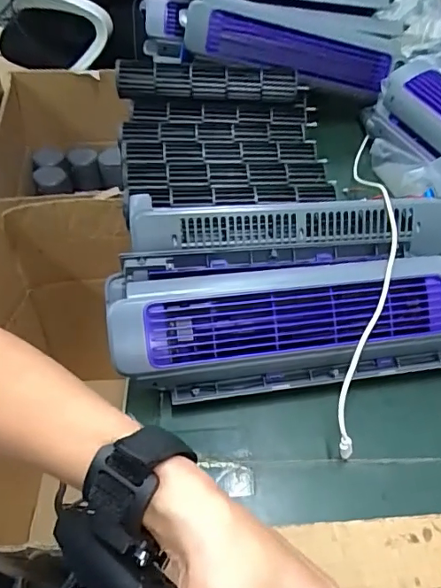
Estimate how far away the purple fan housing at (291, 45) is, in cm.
64.1
